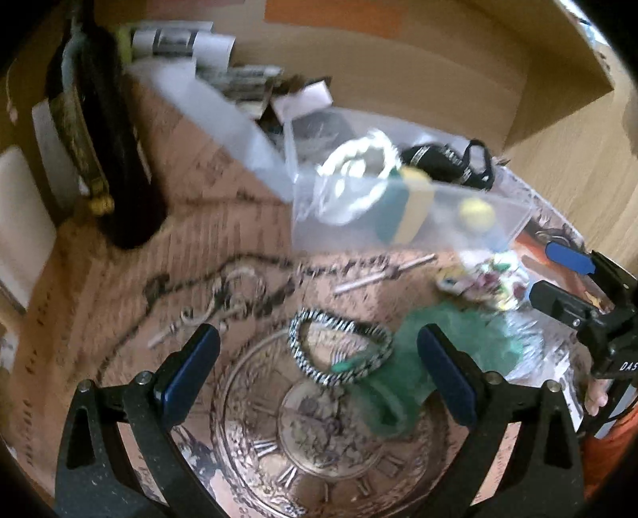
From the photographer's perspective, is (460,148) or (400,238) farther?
(460,148)

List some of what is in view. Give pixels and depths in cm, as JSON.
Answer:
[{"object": "striped scrunchie", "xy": [339, 351], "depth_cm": 14.2}]

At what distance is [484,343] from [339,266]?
11.8 centimetres

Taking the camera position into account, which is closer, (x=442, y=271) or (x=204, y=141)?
(x=204, y=141)

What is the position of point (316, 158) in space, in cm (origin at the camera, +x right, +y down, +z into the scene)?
(-0.3, -12.3, 28.8)

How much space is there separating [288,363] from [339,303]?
57 millimetres

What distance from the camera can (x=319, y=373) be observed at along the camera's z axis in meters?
0.128

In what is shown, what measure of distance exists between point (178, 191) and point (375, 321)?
0.210m

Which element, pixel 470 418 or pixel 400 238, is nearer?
pixel 470 418

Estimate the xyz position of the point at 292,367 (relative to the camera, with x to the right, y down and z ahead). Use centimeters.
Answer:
(-1.5, 6.3, 13.0)

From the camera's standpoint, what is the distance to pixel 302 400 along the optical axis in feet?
0.377

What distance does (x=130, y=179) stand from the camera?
6.07 inches

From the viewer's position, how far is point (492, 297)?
0.454 ft

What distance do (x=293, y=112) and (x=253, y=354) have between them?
269mm

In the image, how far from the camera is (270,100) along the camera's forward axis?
0.249 m

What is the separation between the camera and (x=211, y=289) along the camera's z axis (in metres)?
0.159

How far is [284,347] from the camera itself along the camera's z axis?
0.457 feet

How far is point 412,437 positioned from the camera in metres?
0.101
